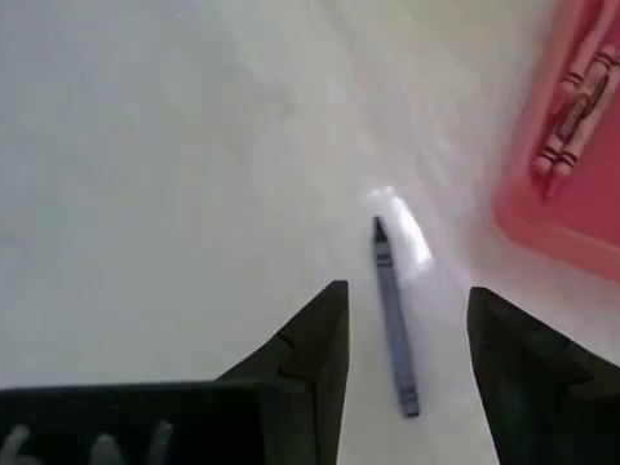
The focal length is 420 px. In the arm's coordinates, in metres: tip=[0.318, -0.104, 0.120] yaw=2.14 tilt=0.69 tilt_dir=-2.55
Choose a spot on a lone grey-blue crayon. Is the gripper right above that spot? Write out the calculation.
Lone grey-blue crayon: pixel (394, 317)
Where the gripper would land: (395, 341)
Error right in the image: about -0.001 m
Error up in the image: about 0.012 m
Image right, in the arm's axes = (cos(yaw), sin(yaw)) = (cos(2.14), sin(2.14)) = (-0.539, 0.842)
Image up, in the arm's axes = (-sin(yaw), cos(yaw)) = (-0.842, -0.539)
Move = error right * image right + error up * image up = -0.001 * (-0.539, 0.842) + 0.012 * (-0.842, -0.539) = (-0.010, -0.007) m
Target = tip + move = (0.318, -0.104) + (-0.010, -0.007) = (0.308, -0.111) m
Length of the move = sqrt((-0.010)^2 + (-0.007)^2) = 0.012 m
Lined up (within 0.02 m)? 0.012 < 0.02, so yes
